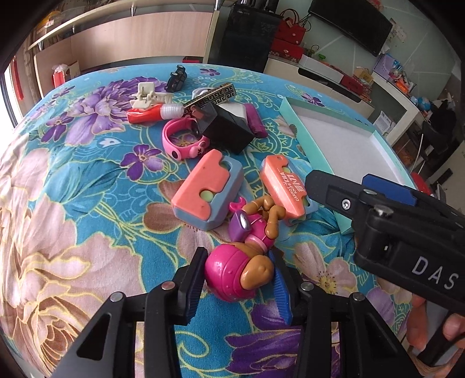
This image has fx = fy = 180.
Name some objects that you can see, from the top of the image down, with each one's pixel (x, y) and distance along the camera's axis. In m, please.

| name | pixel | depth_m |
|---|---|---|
| black toy car | [175, 83] | 0.226 |
| white plastic toy | [146, 96] | 0.163 |
| red tube | [134, 116] | 0.171 |
| purple brush | [255, 124] | 0.223 |
| black box | [226, 130] | 0.162 |
| teal box tray | [333, 142] | 0.265 |
| pink wristband | [197, 149] | 0.166 |
| orange and blue toy | [280, 177] | 0.159 |
| orange and blue toy | [202, 201] | 0.130 |

